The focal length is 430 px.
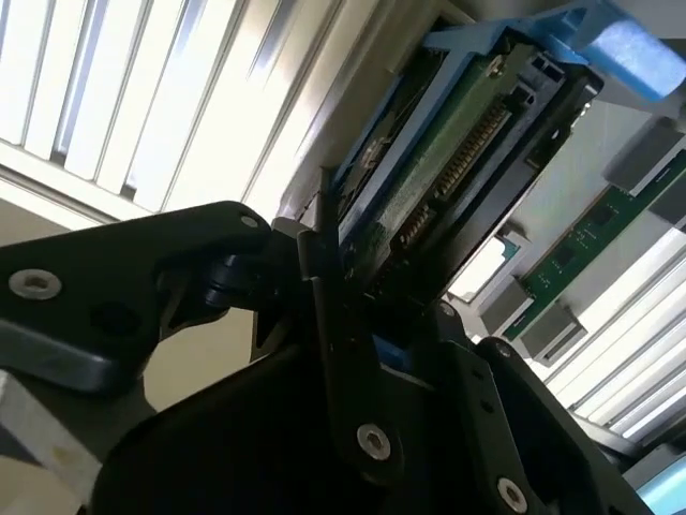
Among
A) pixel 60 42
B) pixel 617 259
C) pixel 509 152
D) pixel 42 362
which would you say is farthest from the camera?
pixel 617 259

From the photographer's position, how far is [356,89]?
0.22 metres

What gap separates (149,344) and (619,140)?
247 mm

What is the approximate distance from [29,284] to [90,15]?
0.20 meters

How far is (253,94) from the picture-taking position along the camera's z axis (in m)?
0.23

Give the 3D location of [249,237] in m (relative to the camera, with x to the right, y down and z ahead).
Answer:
(-0.023, -0.004, 0.104)

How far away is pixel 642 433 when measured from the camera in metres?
0.34

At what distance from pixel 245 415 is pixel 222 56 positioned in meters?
0.20

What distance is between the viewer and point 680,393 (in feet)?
1.05

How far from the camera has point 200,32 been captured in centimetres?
21.1

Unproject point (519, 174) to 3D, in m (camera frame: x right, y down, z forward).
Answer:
(0.035, -0.016, 0.084)

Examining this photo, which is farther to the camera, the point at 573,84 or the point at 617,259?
the point at 617,259

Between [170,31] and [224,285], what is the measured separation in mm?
170

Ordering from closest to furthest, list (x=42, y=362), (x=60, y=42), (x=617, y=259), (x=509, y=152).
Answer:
1. (x=42, y=362)
2. (x=509, y=152)
3. (x=60, y=42)
4. (x=617, y=259)

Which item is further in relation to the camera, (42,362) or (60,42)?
(60,42)

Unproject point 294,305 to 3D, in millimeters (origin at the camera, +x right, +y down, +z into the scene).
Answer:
(-12, 12, 105)

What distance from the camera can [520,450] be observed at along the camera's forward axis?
3.53 inches

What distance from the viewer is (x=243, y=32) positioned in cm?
21.0

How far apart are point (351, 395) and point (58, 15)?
0.24 m

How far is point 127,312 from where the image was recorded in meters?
0.07

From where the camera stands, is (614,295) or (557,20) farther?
(614,295)

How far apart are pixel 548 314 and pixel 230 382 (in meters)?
0.25

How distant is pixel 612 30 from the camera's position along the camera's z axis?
0.06m
